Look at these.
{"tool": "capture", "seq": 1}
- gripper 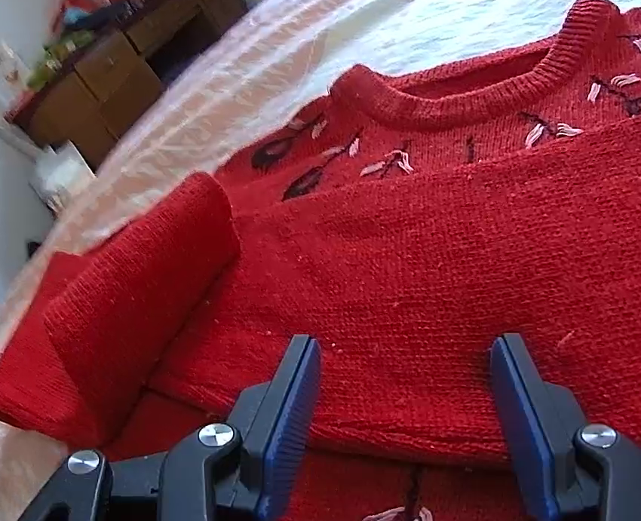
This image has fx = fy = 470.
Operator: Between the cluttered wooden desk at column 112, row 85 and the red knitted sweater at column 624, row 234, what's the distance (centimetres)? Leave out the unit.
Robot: 177.2
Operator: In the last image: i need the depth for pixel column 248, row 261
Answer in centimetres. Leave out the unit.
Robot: 20.1
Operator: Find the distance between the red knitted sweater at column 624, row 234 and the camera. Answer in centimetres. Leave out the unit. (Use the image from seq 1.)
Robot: 10.9
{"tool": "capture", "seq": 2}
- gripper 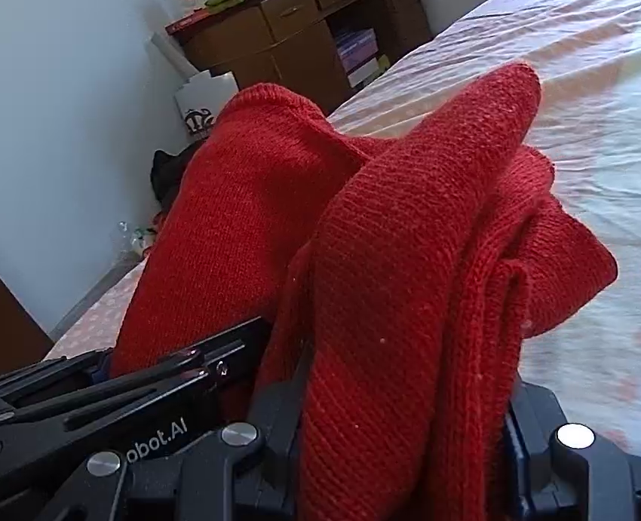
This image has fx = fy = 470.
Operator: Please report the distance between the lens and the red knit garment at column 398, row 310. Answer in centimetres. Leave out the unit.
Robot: 8.9
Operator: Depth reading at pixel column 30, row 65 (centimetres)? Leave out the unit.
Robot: 144.6
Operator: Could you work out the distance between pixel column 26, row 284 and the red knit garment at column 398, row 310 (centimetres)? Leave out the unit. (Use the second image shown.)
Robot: 192.1
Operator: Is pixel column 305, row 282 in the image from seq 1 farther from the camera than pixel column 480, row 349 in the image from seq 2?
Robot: Yes.
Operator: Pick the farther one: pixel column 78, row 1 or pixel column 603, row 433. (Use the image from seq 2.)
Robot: pixel column 78, row 1
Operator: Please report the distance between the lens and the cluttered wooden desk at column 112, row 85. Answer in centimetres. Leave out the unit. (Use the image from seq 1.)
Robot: 152.0
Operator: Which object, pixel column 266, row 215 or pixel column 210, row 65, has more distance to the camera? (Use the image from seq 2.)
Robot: pixel column 210, row 65
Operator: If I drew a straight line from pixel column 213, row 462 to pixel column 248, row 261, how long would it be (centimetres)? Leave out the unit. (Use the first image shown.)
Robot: 13.0
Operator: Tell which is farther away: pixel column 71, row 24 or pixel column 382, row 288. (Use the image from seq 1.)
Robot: pixel column 71, row 24
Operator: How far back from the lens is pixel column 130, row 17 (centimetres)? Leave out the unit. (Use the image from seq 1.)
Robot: 156.2
